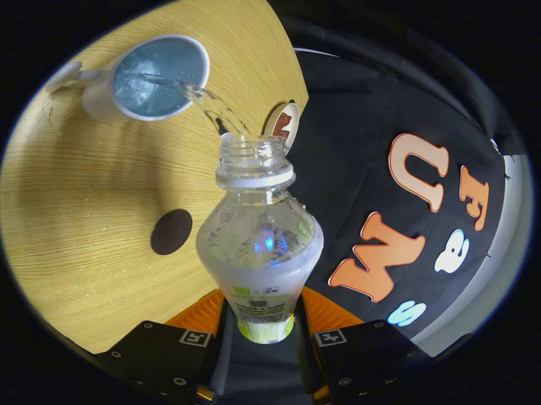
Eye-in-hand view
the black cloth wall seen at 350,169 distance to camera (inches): 24
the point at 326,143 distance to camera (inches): 25
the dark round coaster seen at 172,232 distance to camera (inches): 12
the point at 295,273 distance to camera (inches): 3
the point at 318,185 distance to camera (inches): 26
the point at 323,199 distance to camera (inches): 25
